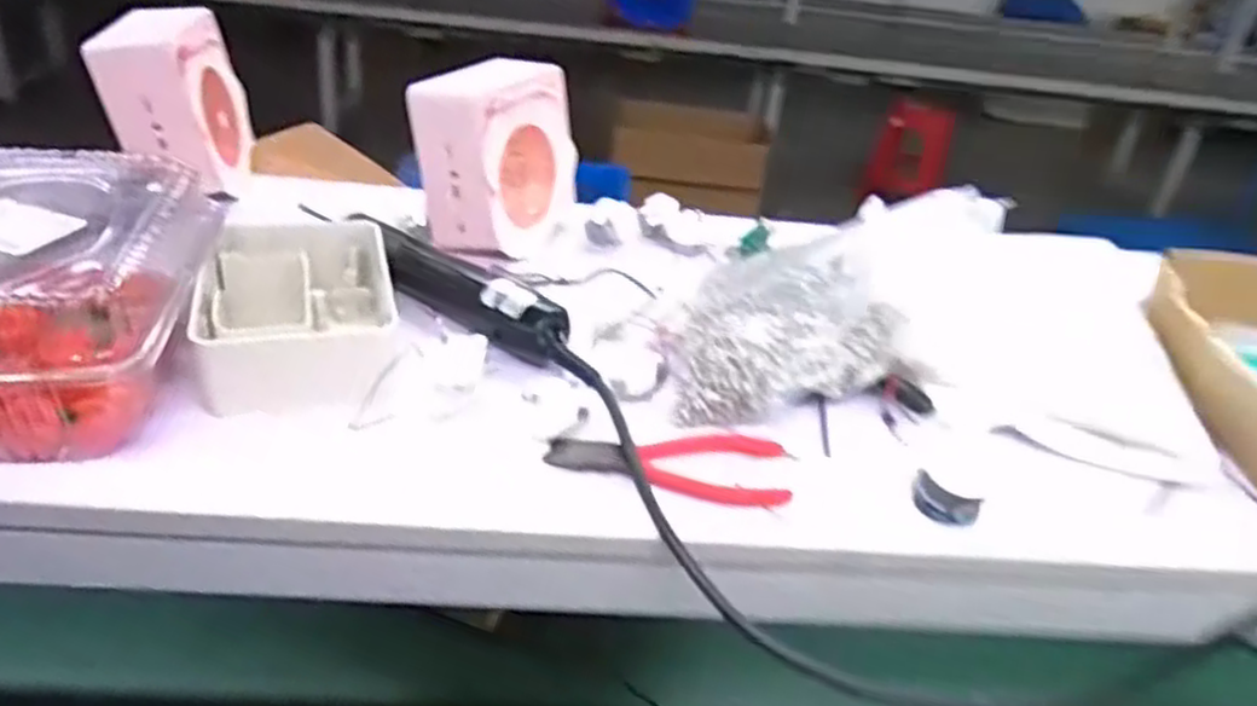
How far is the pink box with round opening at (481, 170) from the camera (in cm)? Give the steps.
Edge pixels: (498, 57), (498, 255)
Real size across the line of sight ≈ 14.6 cm
Size in pixels = 255 − 57 = 198 px
Focal length ≈ 880 px
Depth = focal length × real size / size in pixels = 880 × 14.6 / 198 = 64.9 cm
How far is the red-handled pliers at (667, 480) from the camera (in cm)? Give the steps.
Edge pixels: (557, 437), (780, 457)
Real size across the line of sight ≈ 12.2 cm
Size in pixels = √((780 − 557)² + (457 − 437)²) = 224 px
Depth = focal length × real size / size in pixels = 880 × 12.2 / 224 = 47.9 cm
